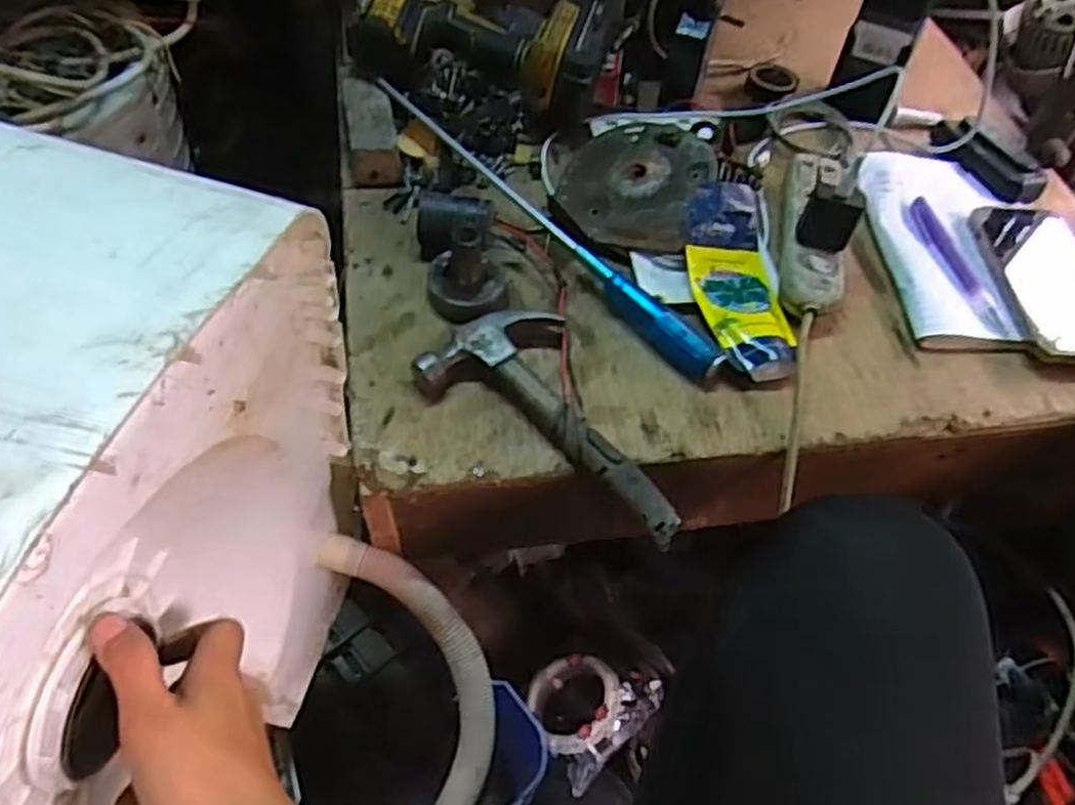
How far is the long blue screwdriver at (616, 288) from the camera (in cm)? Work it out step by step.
Edges: (376, 83), (723, 360)
Real size across the view: about 35.4 cm
Size in pixels = sqrt((723 - 376)^2 + (360 - 83)^2) = 444 px
Focal length: about 810 px
Depth = focal length * real size / size in pixels = 810 * 35.4 / 444 = 64.6 cm
